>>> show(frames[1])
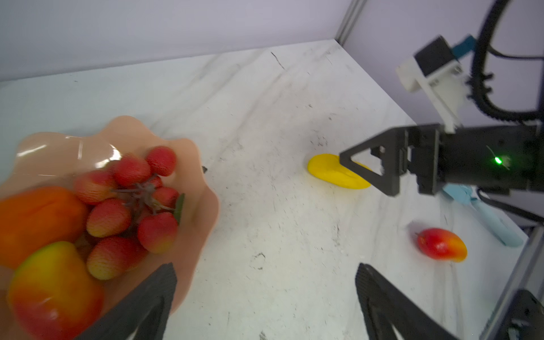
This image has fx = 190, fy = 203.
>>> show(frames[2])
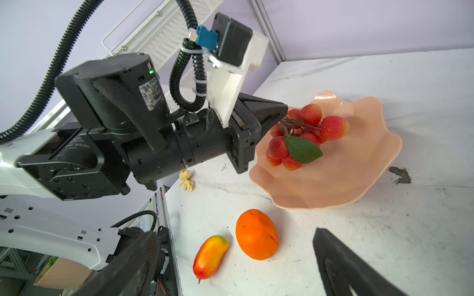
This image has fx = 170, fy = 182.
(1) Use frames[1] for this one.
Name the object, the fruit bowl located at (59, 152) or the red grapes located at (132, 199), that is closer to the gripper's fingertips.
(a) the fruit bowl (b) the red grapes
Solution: (b) the red grapes
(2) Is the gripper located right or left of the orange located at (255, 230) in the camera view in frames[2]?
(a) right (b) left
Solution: (b) left
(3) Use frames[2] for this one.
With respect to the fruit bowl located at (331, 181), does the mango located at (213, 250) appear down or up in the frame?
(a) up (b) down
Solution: (b) down
